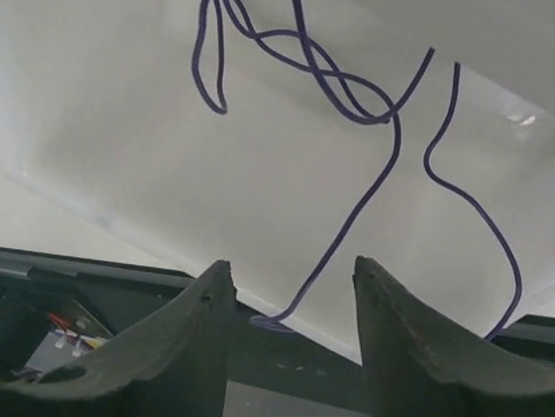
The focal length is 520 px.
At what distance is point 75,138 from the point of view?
15.8 centimetres

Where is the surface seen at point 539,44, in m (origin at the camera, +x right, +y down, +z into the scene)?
(0.035, -0.022, 0.067)

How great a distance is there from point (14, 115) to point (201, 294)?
2.80 inches

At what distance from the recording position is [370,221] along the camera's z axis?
183 mm

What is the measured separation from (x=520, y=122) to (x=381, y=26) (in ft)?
0.18

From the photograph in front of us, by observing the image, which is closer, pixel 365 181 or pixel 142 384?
pixel 142 384

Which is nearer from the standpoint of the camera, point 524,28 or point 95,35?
point 524,28

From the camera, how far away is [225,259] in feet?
0.52

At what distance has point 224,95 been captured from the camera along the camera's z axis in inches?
7.48

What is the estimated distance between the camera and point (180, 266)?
0.16 meters

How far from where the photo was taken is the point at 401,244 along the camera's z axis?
18.2 cm

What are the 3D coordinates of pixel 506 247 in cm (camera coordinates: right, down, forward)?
(7.8, 1.3, 17.4)

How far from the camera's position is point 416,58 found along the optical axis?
16.3cm

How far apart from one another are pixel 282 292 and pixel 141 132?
0.226 ft

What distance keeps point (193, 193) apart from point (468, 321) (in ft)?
0.33

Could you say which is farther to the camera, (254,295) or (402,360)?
(254,295)

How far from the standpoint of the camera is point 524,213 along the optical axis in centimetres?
17.8

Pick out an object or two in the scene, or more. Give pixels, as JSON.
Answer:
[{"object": "single dark blue cable", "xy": [311, 61]}]
